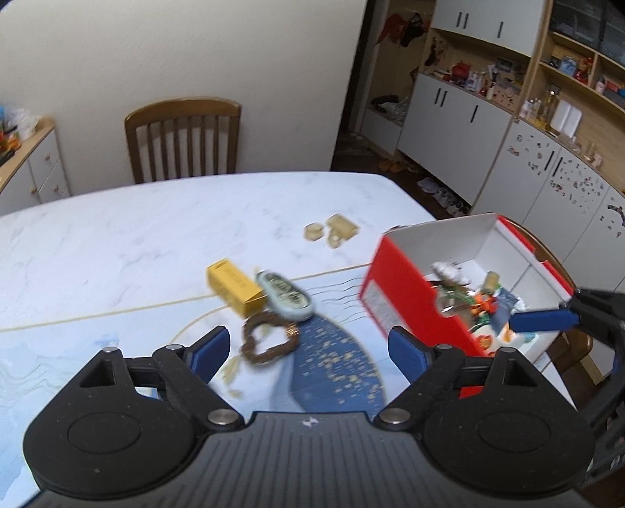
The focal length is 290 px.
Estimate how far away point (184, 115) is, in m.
0.940
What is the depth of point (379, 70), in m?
2.555
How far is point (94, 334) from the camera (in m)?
0.274
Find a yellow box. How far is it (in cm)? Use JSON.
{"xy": [241, 293], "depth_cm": 32.5}
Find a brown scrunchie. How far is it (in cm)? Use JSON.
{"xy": [248, 350], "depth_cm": 28.8}
